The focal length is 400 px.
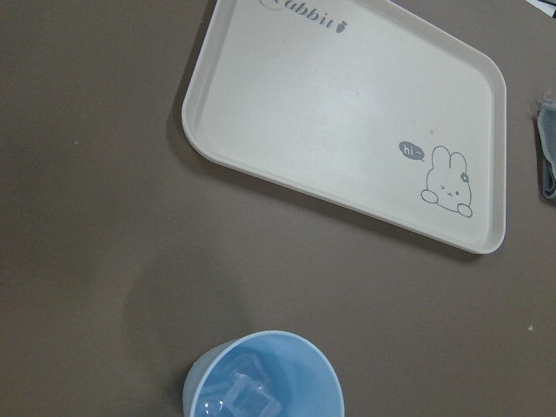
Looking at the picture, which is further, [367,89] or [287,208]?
[367,89]

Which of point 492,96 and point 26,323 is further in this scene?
point 492,96

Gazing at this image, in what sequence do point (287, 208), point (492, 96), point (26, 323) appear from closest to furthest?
point (26, 323)
point (287, 208)
point (492, 96)

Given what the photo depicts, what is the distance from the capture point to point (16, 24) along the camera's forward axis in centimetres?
26.7

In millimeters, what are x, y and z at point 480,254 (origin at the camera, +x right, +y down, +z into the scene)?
(186, 41, 371)

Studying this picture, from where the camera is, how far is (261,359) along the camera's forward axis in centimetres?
25.2

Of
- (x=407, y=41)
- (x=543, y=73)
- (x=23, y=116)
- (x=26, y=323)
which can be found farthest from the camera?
(x=543, y=73)

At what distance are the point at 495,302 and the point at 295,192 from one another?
0.21 metres

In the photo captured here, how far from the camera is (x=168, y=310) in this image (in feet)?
0.85

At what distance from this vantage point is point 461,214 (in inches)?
14.69

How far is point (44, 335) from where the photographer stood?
23.1 cm

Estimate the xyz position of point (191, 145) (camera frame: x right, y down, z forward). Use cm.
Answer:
(-6.3, -4.7, 29.2)

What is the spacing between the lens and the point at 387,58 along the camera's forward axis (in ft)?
1.27

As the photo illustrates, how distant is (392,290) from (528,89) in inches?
12.31

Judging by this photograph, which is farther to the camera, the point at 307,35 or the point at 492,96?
the point at 492,96

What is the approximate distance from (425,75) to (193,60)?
9.08 inches

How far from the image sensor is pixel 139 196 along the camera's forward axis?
0.885 feet

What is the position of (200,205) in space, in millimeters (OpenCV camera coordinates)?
(-55, -4, 284)

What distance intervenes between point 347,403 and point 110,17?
0.33m

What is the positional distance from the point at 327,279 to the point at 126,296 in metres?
0.14

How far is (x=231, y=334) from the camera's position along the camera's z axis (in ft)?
0.88

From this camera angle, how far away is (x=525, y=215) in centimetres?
40.7

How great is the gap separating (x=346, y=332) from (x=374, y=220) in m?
0.09
